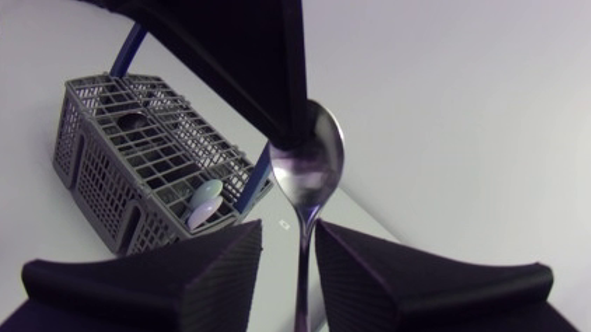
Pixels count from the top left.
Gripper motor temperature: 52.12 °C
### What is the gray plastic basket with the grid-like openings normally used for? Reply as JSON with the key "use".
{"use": "holding cutlery in a dishwasher"}

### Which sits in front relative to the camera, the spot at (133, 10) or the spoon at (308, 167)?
spot at (133, 10)

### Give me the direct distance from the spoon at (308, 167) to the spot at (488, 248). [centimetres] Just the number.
71.5

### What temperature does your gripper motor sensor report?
My gripper motor temperature reads 52.12 °C.

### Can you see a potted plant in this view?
No, there is no potted plant in view.

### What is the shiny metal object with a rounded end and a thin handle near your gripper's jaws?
A metal spoon

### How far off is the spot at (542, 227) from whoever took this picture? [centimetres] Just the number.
57.0

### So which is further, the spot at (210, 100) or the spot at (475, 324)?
spot at (210, 100)

